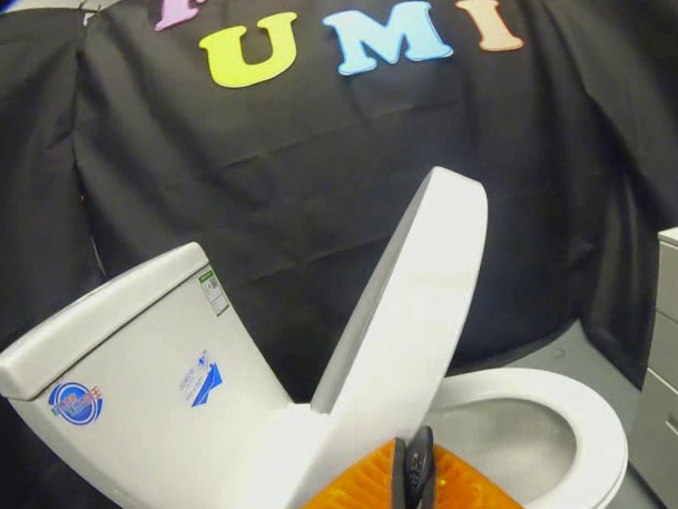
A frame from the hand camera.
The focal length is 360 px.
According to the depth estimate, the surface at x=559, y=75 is 94 centimetres from the camera.
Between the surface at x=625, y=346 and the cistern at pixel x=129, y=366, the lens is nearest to the cistern at pixel x=129, y=366.
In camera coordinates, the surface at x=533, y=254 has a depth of 105 centimetres.
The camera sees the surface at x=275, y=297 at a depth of 107 centimetres.
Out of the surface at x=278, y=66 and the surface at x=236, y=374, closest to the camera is the surface at x=236, y=374.
